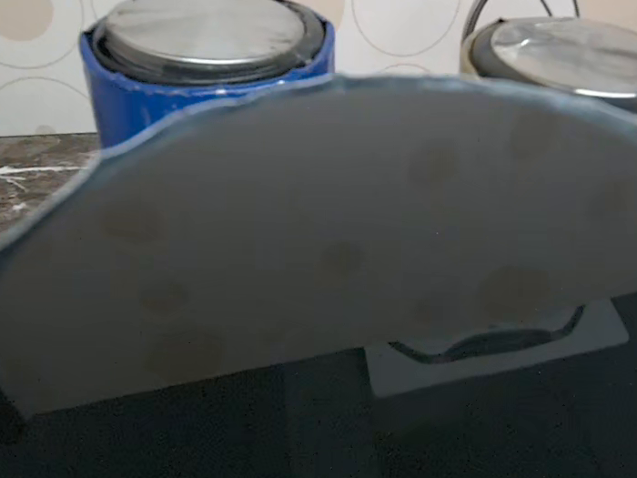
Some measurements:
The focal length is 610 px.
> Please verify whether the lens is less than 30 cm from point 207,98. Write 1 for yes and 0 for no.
1
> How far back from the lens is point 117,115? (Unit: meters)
0.144 m.
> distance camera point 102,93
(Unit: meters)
0.144 m.
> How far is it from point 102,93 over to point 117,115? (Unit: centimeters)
0.6 cm.
